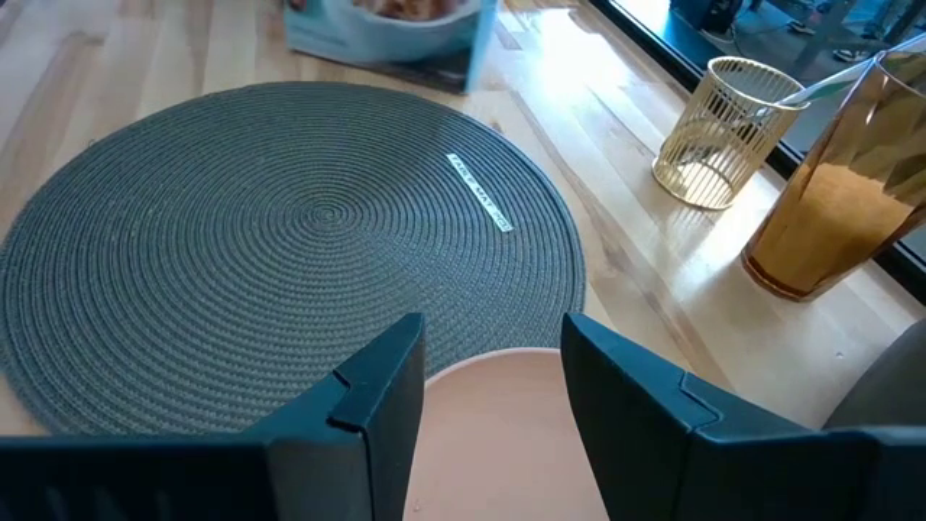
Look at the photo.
Is the amber tumbler at column 847, row 209 further left than the gripper is? Reply YES or NO.
Answer: NO.
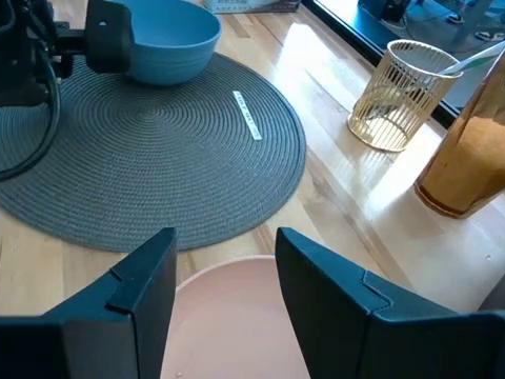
Is the amber tumbler at column 485, row 157 further left than the gripper is? Reply YES or NO.
Answer: NO.
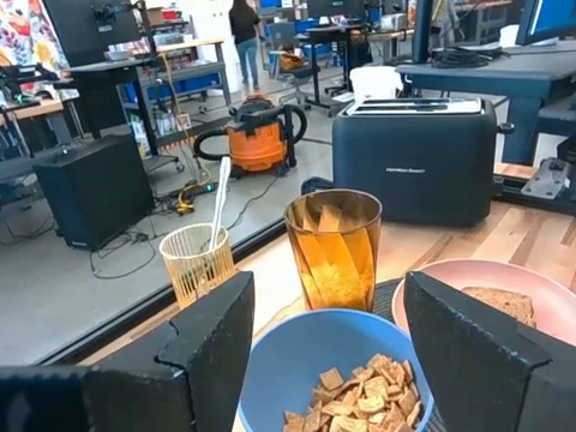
Is the amber tumbler at column 333, row 217 further left than the gripper is? Reply YES or NO.
Answer: NO.
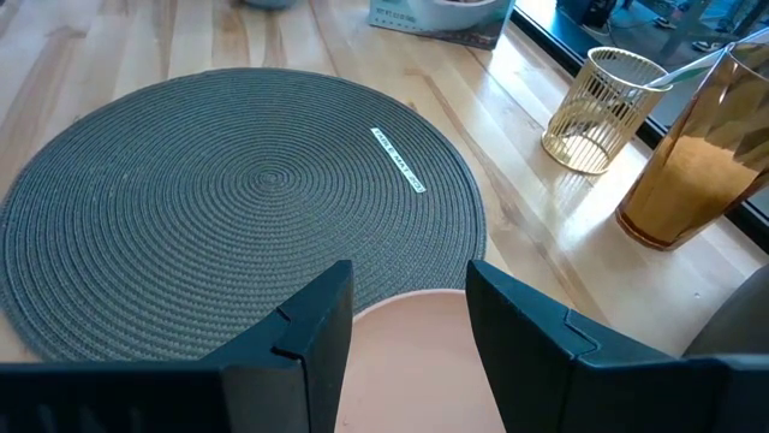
Is the amber tumbler at column 703, row 173 further left than the gripper is? Reply YES or NO.
Answer: NO.
